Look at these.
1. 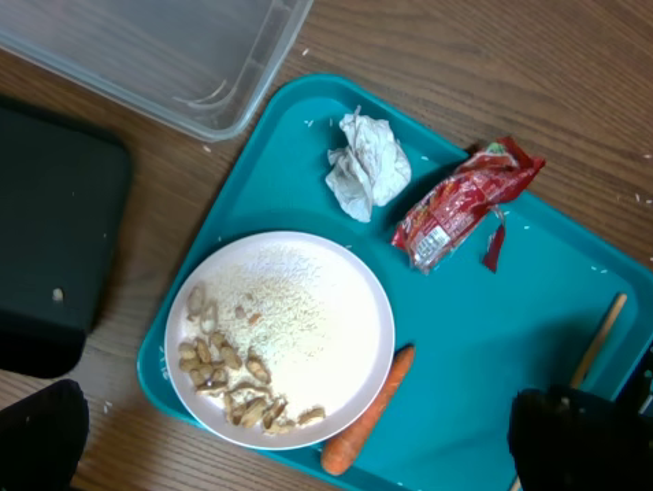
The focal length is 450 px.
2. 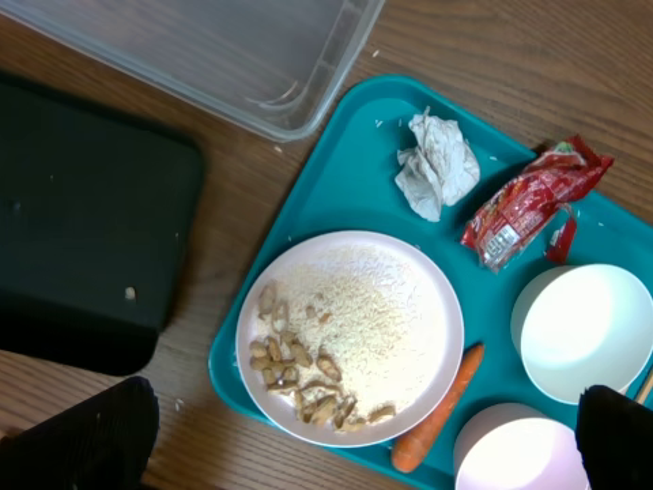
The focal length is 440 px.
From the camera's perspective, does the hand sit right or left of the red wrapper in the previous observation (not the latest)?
left
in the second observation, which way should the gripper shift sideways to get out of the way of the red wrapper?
left
